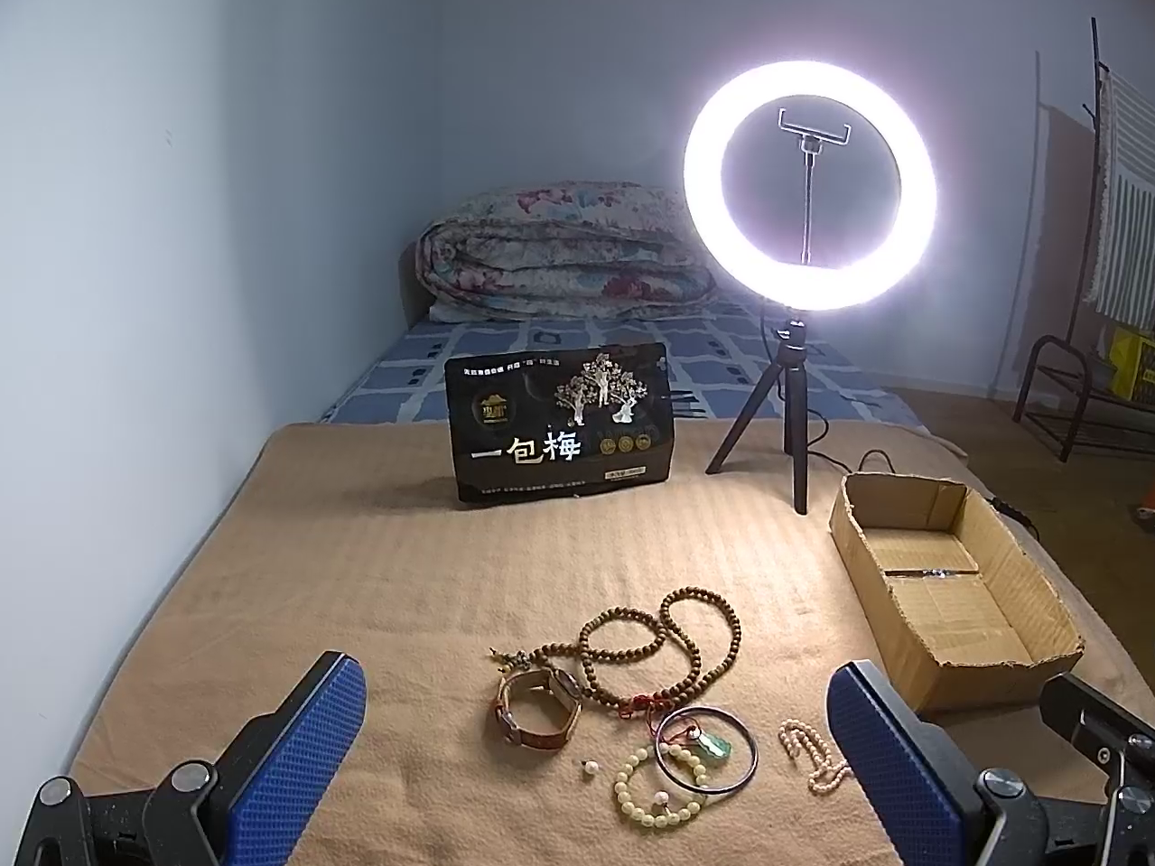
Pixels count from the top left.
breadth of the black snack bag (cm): 15.3
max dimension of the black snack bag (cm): 23.8
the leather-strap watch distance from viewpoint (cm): 37.8
